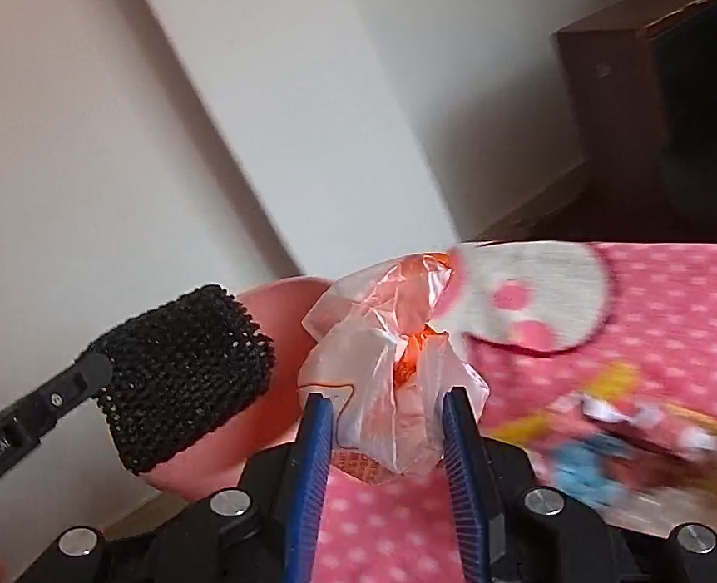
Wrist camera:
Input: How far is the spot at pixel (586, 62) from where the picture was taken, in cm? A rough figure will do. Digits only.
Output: 69
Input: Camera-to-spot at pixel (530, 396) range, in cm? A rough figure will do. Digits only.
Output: 29
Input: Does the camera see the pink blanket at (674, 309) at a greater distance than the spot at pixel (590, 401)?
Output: Yep
